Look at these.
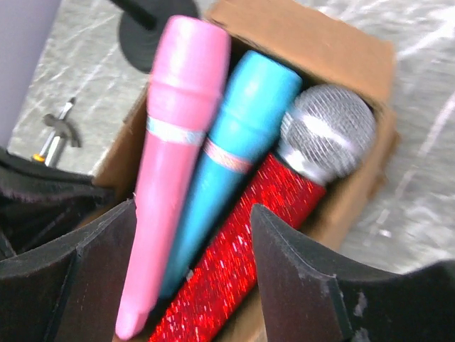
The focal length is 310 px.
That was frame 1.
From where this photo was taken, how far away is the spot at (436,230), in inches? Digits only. 11.4
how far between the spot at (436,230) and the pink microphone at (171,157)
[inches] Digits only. 9.9
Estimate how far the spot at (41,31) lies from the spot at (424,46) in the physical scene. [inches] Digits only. 19.5
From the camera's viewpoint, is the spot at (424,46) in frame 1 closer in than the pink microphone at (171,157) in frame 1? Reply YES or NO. NO
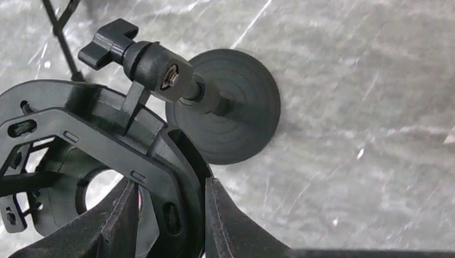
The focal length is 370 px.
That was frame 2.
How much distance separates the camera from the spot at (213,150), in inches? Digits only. 14.2
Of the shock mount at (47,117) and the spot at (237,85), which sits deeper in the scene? spot at (237,85)
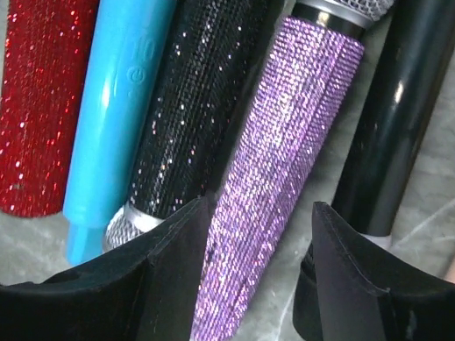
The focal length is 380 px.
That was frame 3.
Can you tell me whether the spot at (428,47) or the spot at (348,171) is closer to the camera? spot at (428,47)
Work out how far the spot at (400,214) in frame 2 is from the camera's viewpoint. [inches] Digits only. 13.9
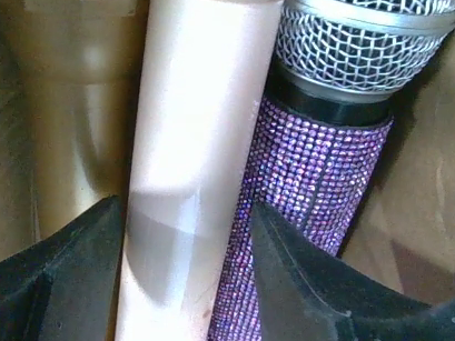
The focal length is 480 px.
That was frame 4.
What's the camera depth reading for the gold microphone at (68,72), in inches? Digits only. 4.8
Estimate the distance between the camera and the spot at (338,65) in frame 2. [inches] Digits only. 14.1
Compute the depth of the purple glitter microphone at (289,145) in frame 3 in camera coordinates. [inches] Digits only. 7.0
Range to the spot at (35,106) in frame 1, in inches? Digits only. 17.7
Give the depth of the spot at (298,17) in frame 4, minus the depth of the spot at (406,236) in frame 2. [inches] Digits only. -9.4
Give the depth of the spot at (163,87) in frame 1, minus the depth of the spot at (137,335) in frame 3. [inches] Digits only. 3.8
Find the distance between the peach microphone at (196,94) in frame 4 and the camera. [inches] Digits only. 4.4
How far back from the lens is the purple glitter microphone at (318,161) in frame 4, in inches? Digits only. 5.3
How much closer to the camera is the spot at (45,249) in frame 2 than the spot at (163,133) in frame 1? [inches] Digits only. 4.4
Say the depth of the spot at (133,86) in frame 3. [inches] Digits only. 7.7
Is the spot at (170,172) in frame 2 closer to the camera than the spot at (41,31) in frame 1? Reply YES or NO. YES
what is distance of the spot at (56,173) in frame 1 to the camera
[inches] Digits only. 7.7
